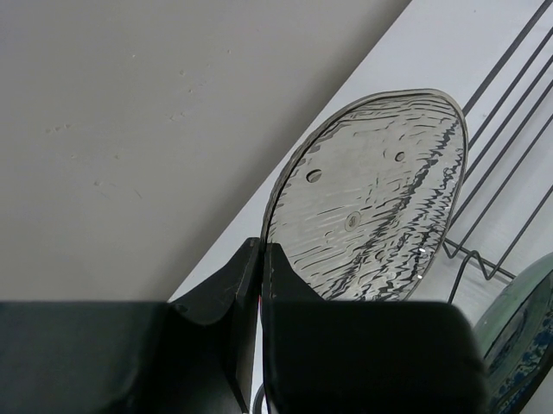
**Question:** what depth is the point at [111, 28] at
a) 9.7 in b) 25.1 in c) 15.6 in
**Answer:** a) 9.7 in

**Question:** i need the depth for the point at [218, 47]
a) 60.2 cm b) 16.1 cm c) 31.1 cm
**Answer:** c) 31.1 cm

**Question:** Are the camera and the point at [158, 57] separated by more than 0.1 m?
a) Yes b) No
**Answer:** a) Yes

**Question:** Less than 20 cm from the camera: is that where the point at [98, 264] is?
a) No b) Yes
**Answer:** a) No

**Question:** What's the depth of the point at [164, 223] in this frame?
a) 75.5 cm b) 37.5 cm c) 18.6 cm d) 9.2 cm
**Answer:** b) 37.5 cm

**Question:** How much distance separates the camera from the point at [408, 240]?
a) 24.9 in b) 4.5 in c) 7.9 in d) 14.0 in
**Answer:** c) 7.9 in

